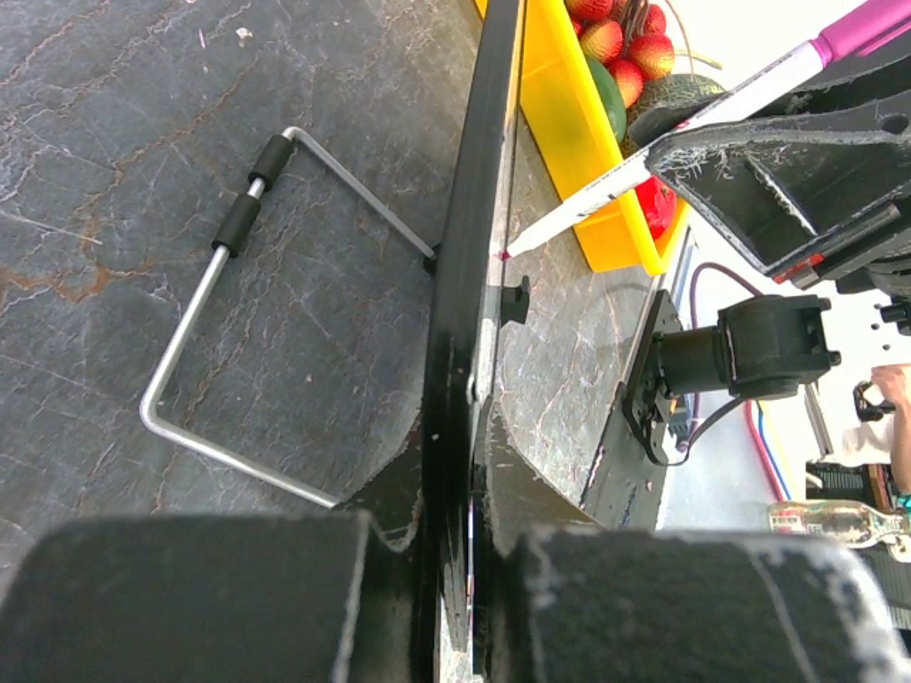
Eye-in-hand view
Prompt: Which border of the frame, right or left, lies nearest the red fruit at 649,50?
Response: right

Prompt: Would cropping away the right half of this picture keep the red fruit at 649,50 in view?
Response: no

